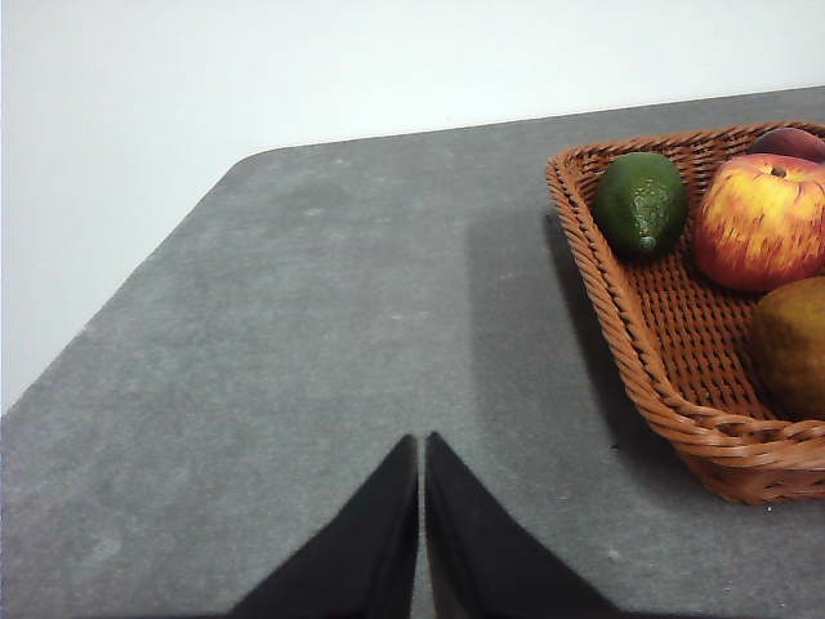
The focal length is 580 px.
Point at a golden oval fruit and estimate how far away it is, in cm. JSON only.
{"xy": [789, 346], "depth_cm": 24.5}
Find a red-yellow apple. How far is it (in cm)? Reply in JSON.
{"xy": [761, 219], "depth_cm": 29.5}
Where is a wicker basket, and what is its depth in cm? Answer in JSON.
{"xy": [645, 335], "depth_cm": 24.0}
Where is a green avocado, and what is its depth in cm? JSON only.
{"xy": [641, 201], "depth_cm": 34.9}
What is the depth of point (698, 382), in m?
0.28
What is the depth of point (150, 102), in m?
0.71
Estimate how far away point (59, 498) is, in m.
0.28
